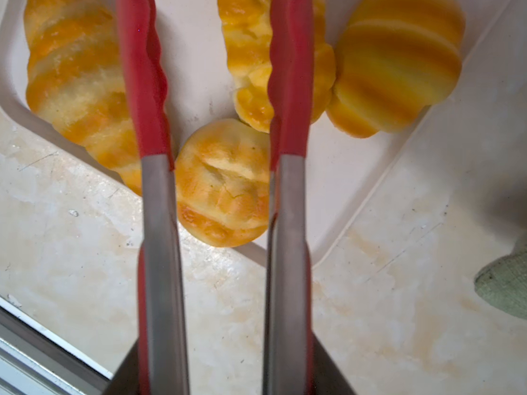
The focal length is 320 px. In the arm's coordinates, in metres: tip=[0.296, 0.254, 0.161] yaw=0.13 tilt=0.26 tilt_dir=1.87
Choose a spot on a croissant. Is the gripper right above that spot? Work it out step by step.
Croissant: at (75, 90)
Where the gripper would land: (231, 221)
Error right in the picture ≈ -0.089 m
Error up in the picture ≈ 0.073 m
Picture right, in the arm's axes = (cos(yaw), sin(yaw)) = (cos(0.13), sin(0.13)) = (0.992, 0.130)
Picture up, in the arm's axes = (-sin(yaw), cos(yaw)) = (-0.130, 0.992)
Move = error right × picture right + error up × picture up = -0.089 × (0.992, 0.130) + 0.073 × (-0.130, 0.992) = (-0.098, 0.061) m
Goal = tip + move = (0.296, 0.254) + (-0.098, 0.061) = (0.198, 0.315) m
Length of the move = √((-0.098)² + 0.061²) = 0.115 m
Lined up (within 0.02 m)? 0.115 ≥ 0.02, so no
